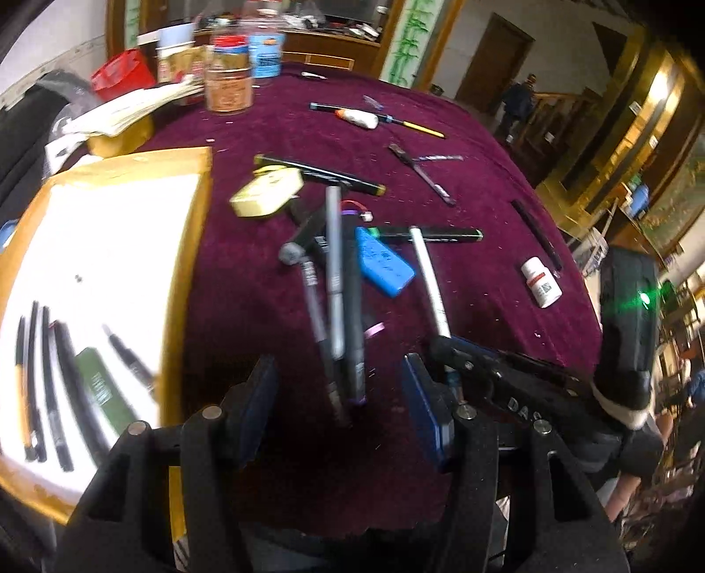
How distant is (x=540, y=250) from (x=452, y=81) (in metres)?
4.812

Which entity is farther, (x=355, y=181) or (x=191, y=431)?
(x=355, y=181)

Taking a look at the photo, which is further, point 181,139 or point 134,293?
point 181,139

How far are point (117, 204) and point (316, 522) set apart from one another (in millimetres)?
327

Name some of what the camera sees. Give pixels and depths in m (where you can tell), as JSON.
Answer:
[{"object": "white pill bottle", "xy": [540, 282], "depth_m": 0.252}, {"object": "yellow-rimmed tray", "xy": [185, 246], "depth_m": 0.167}, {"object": "white pen", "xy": [429, 282], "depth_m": 0.227}, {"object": "yellow tape measure", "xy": [266, 194], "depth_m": 0.221}, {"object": "green case", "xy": [103, 392]}]

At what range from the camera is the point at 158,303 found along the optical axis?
0.167 metres

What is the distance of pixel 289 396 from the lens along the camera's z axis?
163 millimetres

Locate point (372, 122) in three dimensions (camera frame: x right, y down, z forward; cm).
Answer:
(5.5, -27.2, 38.2)

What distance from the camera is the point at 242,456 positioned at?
2.58 inches

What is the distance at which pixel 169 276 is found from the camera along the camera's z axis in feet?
0.594

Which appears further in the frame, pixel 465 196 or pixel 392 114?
pixel 392 114

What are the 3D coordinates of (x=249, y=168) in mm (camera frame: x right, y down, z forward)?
(-103, -138, 277)

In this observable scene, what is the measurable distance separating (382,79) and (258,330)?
1.425m

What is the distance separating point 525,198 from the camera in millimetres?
418

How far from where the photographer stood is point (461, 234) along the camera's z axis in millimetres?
276

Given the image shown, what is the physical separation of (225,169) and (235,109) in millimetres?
174

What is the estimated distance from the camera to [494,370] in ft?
0.400

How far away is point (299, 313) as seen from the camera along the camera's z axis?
19.7 centimetres
